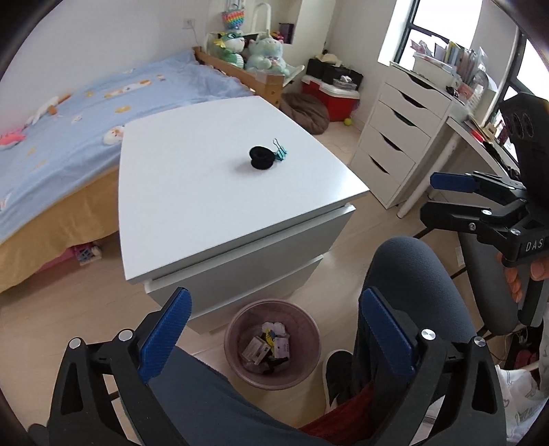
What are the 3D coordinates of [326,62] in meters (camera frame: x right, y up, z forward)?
(0.391, 1.360, 1.251)

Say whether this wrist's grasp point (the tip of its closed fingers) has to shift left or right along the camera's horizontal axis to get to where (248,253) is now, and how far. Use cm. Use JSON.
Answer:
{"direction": "left", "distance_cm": 3.6}

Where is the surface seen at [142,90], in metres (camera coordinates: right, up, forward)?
(-0.630, 0.668, 0.669)

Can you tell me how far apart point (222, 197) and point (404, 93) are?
3.054 ft

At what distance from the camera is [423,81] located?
53.8 cm

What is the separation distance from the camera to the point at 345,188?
293 mm

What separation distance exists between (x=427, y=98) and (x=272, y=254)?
2.921ft

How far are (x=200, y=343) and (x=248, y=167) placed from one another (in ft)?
1.757

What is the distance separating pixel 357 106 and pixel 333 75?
362 mm

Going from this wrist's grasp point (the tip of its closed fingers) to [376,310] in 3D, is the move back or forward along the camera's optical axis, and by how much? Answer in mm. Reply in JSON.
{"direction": "back", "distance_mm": 40}

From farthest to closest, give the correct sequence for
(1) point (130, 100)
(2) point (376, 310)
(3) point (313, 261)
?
(1) point (130, 100)
(3) point (313, 261)
(2) point (376, 310)

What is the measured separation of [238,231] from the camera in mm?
223

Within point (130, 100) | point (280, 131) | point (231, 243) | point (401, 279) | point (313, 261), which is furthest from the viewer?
point (130, 100)

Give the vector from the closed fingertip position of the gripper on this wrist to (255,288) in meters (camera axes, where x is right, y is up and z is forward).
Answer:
(-0.042, -0.075, 0.275)

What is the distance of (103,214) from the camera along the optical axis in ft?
1.508

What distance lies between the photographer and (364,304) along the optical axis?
10.4 cm

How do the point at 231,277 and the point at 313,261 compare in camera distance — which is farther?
the point at 313,261

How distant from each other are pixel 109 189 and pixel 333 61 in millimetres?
1735

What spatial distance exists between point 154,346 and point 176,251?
145 millimetres

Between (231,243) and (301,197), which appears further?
(301,197)

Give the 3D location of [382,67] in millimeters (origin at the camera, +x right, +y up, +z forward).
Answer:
(795, 1247, 1073)

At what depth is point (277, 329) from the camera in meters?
0.559

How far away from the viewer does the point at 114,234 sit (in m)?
0.688

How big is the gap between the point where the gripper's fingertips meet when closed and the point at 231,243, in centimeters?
10.5

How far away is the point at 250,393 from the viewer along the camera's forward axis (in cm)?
48.2

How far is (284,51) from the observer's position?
116.1 cm

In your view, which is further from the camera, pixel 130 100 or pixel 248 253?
pixel 130 100
